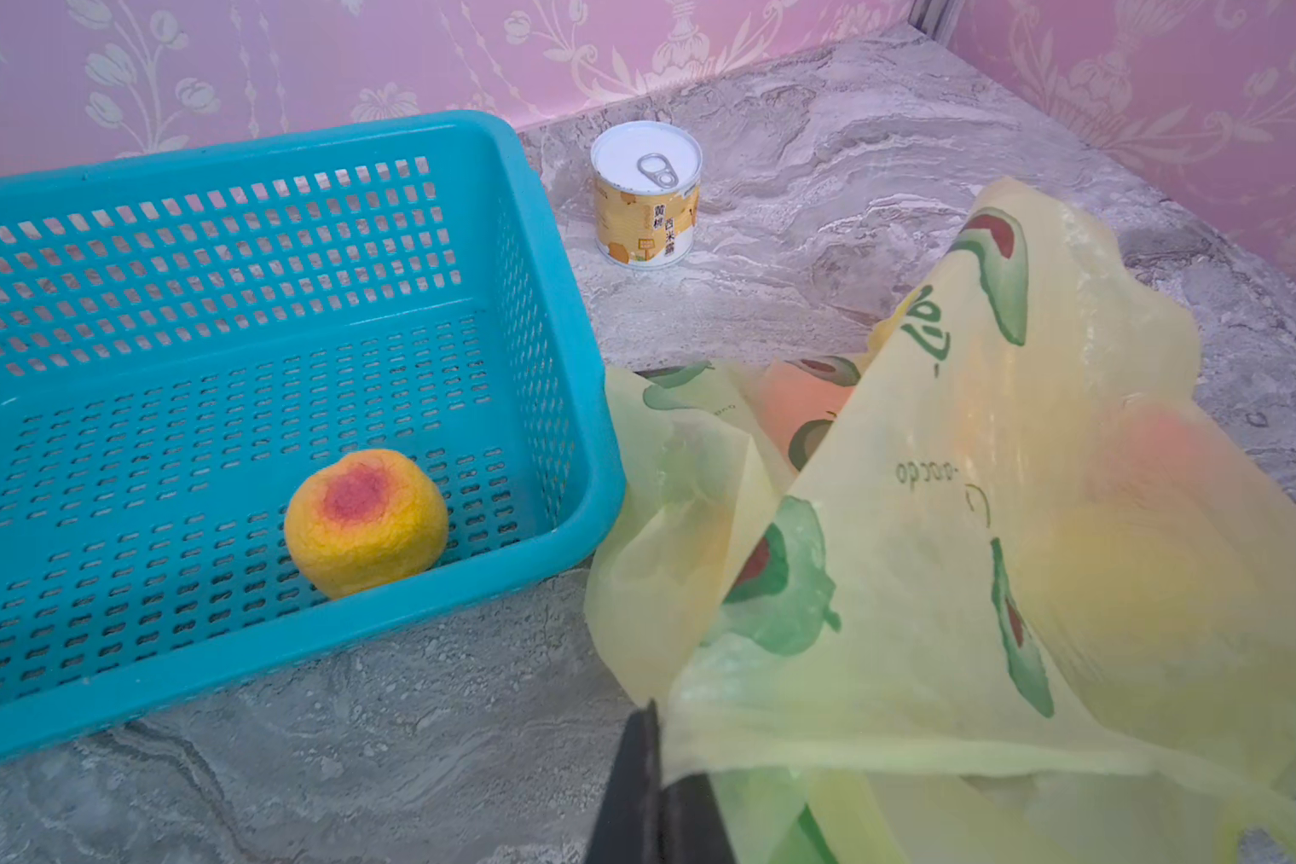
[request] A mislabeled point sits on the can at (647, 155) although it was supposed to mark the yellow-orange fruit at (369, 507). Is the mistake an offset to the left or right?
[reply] right
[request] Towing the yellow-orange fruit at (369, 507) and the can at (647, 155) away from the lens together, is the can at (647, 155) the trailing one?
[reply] no
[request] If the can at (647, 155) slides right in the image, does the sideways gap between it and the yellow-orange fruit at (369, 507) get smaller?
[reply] no
